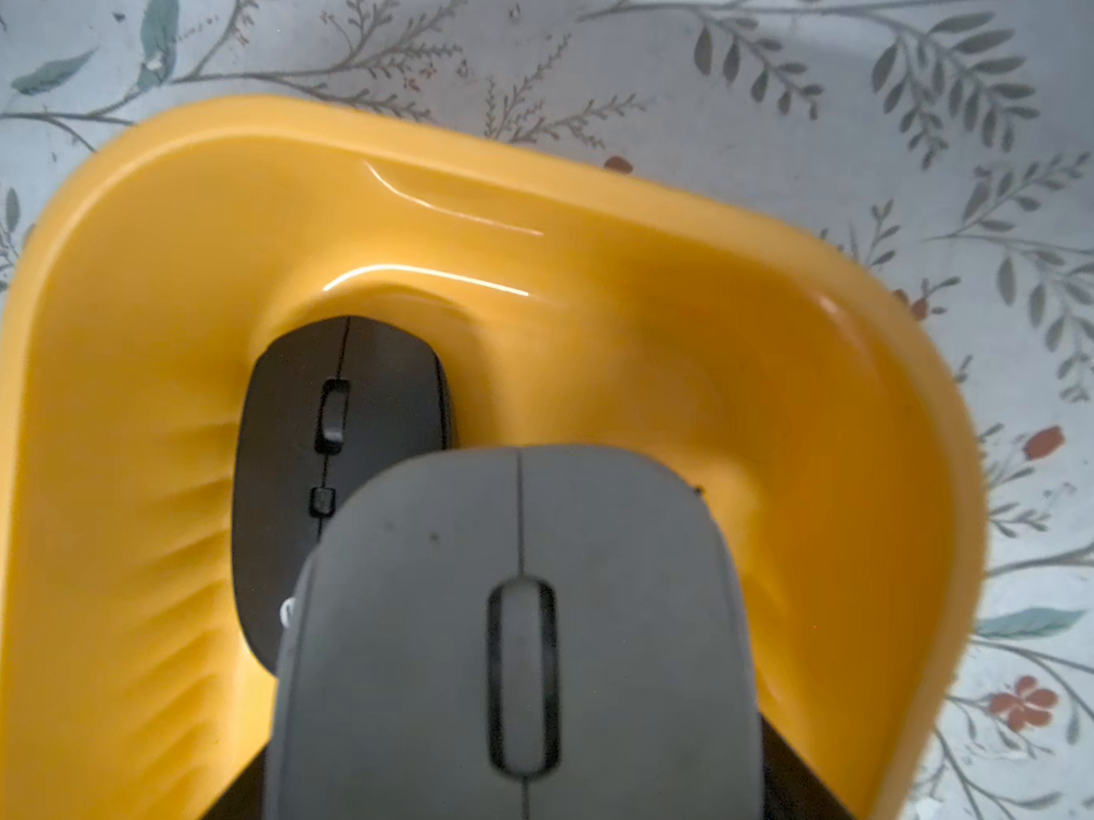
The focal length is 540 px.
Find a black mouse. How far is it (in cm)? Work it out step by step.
Pixel: (345, 409)
Edges: (232, 558), (407, 332)
Apparent size = √((407 − 232)² + (558 − 332)²) = 286 px
True size ≈ 6.9 cm
Distance from the camera = focal length × true size ÷ apparent size = 540 × 6.9 ÷ 286 = 13.0 cm
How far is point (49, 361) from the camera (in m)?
0.094
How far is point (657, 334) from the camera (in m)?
0.141
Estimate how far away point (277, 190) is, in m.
0.103
